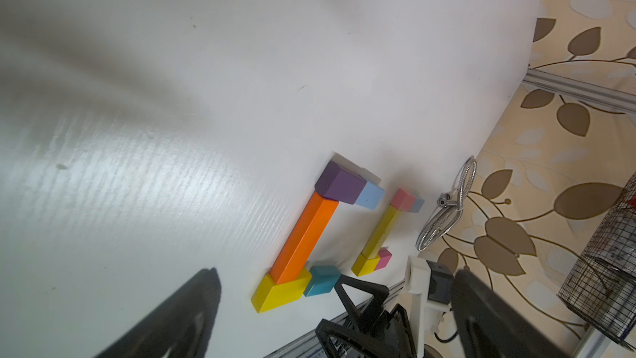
How far does the arm still need to advance before the fingertips are even with the pink block seen at x=385, y=258? Use m. Return JSON.
Answer: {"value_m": 0.250}
How far does the arm still need to advance before the fingertips are even with the light blue block seen at x=325, y=274? Use m. Return JSON.
Answer: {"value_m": 0.139}
How far does the arm still need to advance before the fingertips are even with the orange block seen at x=320, y=207? Use m. Return JSON.
Answer: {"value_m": 0.115}
how far left-right is the light blue block seen at x=325, y=274 relative to the hand
Use m. Return JSON. Use signs: + is right.
Answer: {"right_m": -0.013}
Which direction and how far sideways to align the fingertips with the orange block seen at x=320, y=207? Use m. Return JSON. Positive means right.
Answer: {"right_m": -0.014}
